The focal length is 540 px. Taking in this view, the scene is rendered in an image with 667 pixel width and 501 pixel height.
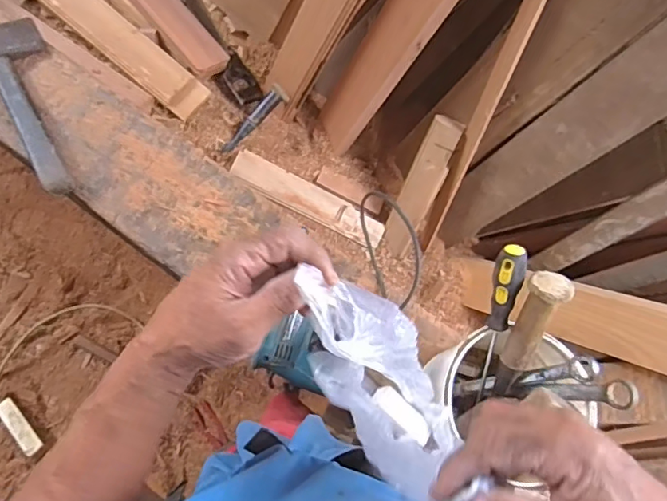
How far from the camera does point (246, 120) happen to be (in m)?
1.170

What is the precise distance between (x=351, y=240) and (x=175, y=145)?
46.4 centimetres

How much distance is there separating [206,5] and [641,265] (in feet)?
3.603

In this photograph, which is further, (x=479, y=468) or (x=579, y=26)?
(x=579, y=26)

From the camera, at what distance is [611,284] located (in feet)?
3.510

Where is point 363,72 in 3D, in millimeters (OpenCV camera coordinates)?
(58, -349, 1058)

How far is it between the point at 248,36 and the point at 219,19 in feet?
0.255

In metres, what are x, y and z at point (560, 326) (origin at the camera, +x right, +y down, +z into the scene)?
(0.448, 0.150, 1.065)

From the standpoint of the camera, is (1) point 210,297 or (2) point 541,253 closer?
(1) point 210,297

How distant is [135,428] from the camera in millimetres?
363

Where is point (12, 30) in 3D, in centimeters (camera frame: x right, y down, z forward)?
(-53.5, -36.6, 90.1)

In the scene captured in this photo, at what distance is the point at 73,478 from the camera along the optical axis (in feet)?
1.173

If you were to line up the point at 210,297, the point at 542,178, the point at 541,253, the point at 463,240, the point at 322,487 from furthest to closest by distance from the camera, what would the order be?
the point at 463,240 > the point at 541,253 > the point at 542,178 > the point at 322,487 > the point at 210,297

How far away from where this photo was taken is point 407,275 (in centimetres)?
126.2

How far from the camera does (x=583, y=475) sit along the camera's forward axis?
26.4cm

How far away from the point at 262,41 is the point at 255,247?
1059 mm

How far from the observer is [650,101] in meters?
0.761

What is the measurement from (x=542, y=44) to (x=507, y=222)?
0.436 m

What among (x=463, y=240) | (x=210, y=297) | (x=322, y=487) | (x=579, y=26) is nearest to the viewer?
(x=210, y=297)

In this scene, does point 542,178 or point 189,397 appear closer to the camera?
point 542,178

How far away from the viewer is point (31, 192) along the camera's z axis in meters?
1.521

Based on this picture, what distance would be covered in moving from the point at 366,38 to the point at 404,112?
198 mm

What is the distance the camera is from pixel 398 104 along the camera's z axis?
45.84 inches
